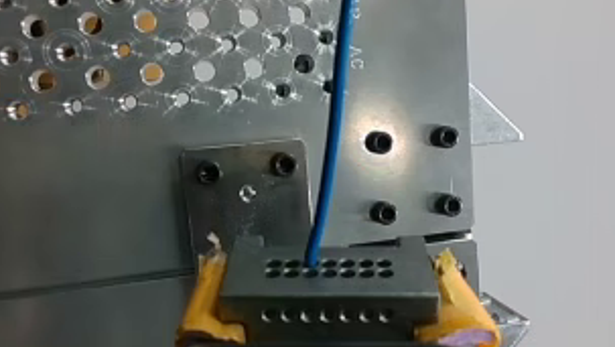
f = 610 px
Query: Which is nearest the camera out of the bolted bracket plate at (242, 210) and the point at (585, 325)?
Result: The bolted bracket plate at (242, 210)
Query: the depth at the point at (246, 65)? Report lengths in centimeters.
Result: 24.7 cm
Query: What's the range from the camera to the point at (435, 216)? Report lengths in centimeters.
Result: 26.8 cm
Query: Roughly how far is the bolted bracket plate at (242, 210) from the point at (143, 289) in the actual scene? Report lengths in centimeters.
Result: 5.1 cm
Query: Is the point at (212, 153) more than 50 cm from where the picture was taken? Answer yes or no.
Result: No
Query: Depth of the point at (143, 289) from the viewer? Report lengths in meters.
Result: 0.247 m
